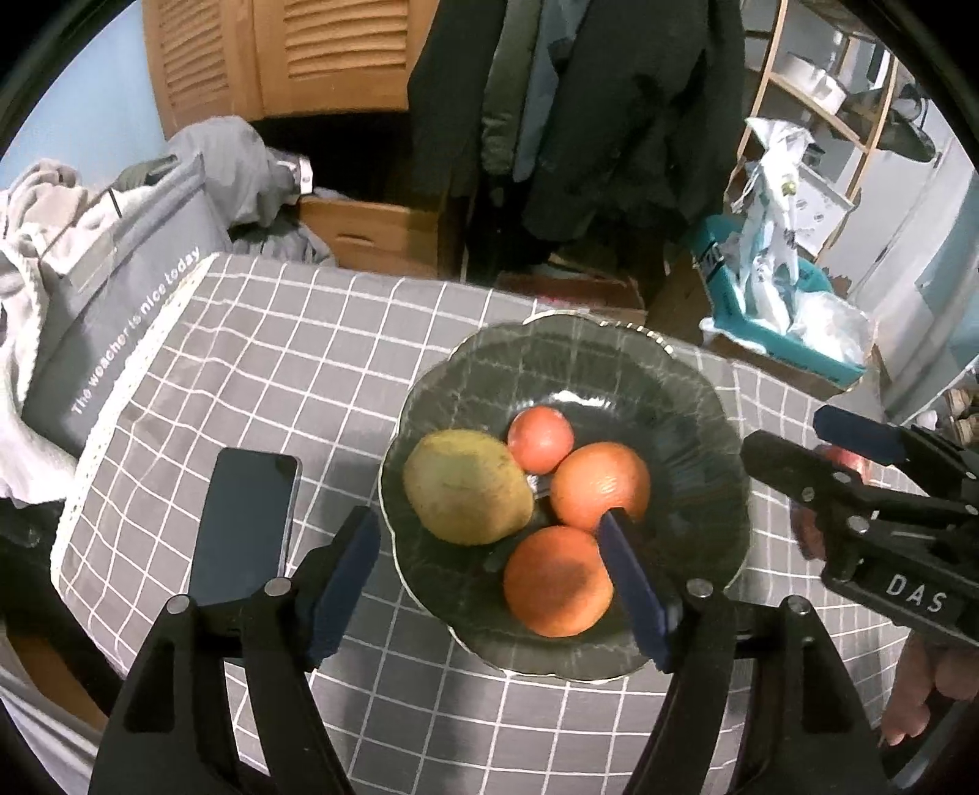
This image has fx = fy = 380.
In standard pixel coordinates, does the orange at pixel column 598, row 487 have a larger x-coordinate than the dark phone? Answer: Yes.
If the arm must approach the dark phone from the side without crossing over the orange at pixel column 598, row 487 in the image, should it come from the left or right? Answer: Left.
